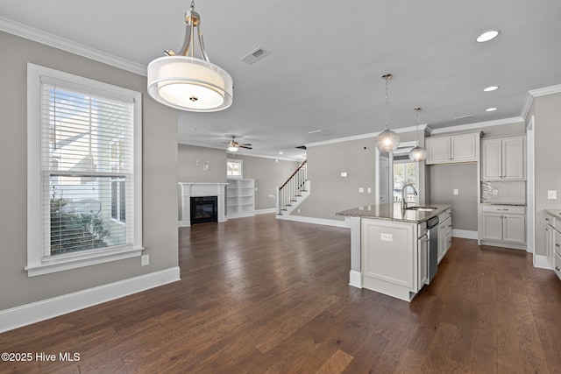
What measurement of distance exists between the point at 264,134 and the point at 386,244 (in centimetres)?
459

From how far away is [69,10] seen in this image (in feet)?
6.36

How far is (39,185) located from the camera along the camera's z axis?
2.24 meters

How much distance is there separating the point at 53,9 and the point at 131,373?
9.40ft

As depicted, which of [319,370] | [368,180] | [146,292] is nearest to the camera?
[319,370]

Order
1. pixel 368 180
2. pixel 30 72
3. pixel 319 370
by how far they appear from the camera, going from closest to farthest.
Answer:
pixel 319 370 → pixel 30 72 → pixel 368 180

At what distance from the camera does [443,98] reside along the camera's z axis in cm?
390

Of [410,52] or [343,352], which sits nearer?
[343,352]

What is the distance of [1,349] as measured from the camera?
186 centimetres

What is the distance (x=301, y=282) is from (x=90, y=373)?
221cm

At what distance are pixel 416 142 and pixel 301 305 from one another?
4.90 meters

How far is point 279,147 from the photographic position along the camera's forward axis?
28.7 ft

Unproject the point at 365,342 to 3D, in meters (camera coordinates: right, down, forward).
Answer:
(0.70, 1.28, 1.95)

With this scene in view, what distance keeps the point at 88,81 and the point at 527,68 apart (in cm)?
514

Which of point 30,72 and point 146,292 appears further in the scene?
point 146,292

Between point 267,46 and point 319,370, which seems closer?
point 319,370

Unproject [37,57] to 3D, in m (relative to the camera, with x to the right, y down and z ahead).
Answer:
(-2.31, -1.23, 2.24)

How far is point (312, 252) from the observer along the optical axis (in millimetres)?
4531

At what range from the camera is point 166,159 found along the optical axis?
3.10 metres

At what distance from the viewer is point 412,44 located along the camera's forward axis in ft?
7.98

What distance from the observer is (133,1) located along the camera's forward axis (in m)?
1.83

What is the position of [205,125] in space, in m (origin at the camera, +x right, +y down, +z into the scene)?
(-1.77, -1.45, 5.59)

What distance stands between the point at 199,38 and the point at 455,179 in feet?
20.9
